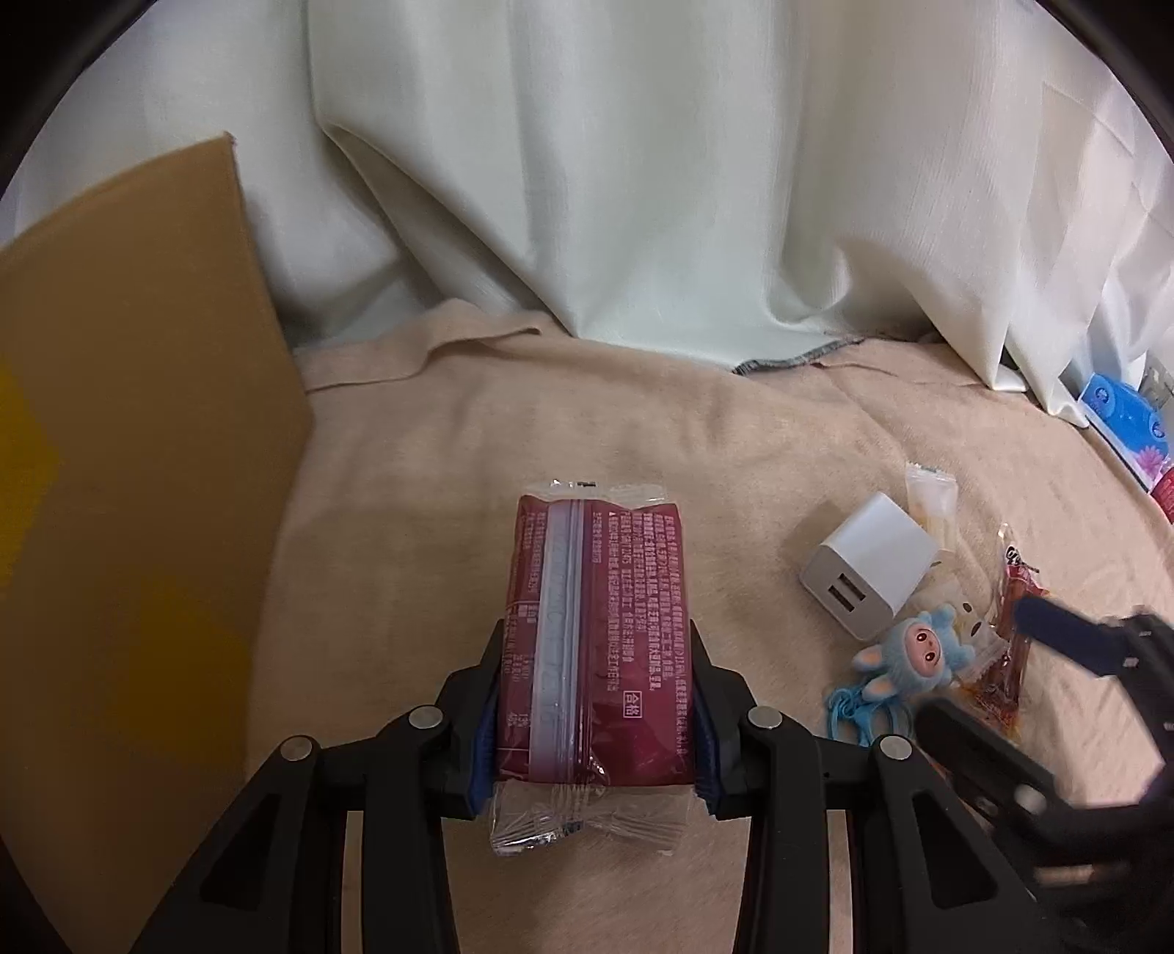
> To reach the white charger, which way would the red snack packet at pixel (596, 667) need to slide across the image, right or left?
right
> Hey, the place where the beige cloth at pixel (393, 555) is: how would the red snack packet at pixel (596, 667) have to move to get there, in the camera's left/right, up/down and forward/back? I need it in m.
left 0.077 m, up 0.015 m and forward 0.072 m
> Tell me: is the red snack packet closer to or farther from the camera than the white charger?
closer
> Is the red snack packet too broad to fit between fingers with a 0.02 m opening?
yes
